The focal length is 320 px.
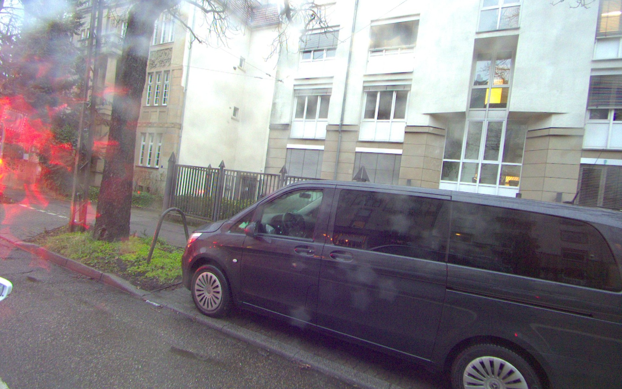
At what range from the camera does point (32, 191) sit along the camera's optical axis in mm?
16729

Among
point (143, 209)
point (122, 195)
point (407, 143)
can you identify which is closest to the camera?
point (122, 195)

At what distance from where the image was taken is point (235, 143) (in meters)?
25.5

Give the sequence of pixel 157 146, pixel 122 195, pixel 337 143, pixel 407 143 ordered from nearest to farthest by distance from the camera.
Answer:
1. pixel 122 195
2. pixel 407 143
3. pixel 337 143
4. pixel 157 146

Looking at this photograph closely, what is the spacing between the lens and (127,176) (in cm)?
657

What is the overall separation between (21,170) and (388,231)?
21462 millimetres

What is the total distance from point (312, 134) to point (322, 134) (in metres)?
0.55

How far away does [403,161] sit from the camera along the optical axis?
13777 mm

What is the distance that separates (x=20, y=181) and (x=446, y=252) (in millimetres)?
21767

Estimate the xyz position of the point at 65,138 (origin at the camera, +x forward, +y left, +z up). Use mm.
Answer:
(14790, 11403, 2884)

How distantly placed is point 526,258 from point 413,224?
91 centimetres

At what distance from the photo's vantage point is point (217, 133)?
23617 millimetres

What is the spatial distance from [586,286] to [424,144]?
11.8 m

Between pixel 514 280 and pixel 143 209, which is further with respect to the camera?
pixel 143 209

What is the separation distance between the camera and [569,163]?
36.7ft

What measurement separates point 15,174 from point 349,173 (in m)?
17.8

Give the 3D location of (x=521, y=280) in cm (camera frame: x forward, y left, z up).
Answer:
(255, -166, -59)

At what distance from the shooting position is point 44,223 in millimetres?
8853

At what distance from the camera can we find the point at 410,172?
13.6 meters

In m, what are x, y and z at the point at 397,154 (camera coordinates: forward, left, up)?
(13.95, -3.73, 2.04)

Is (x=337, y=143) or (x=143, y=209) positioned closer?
(x=337, y=143)

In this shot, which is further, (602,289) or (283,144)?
(283,144)

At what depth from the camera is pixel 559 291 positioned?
2.41m
